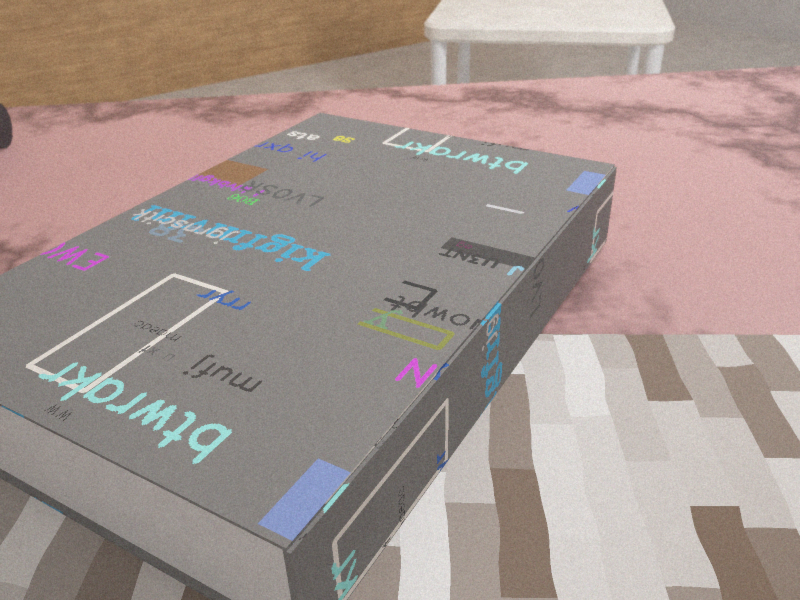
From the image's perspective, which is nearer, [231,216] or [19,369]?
[19,369]

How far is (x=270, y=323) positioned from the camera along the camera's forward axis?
0.212 metres

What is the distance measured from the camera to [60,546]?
191 mm

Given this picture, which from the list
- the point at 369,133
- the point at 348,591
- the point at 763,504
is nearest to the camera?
the point at 348,591

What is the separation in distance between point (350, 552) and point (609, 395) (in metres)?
0.106

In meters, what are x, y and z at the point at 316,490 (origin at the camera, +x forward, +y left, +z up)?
(0.158, 0.018, -0.041)

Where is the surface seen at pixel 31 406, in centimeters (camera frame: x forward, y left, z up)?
(18.4, 9.2, -2.7)

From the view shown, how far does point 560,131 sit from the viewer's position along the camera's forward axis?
44.2cm

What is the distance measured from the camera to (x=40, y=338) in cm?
20.8

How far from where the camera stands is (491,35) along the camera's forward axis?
4.277 ft

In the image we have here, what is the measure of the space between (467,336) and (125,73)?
2561mm

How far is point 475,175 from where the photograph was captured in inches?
11.66

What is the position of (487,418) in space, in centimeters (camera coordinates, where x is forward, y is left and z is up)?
(22.8, -2.7, -3.7)

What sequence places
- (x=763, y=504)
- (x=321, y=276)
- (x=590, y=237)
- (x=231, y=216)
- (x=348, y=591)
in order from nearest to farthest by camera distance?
(x=348, y=591) < (x=763, y=504) < (x=321, y=276) < (x=231, y=216) < (x=590, y=237)

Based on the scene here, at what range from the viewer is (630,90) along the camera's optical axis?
50.4 centimetres

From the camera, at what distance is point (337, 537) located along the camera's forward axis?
0.532ft

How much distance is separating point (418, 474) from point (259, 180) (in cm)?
15.2

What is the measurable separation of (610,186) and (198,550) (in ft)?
0.698

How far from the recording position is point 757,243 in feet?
1.050

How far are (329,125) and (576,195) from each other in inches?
5.16
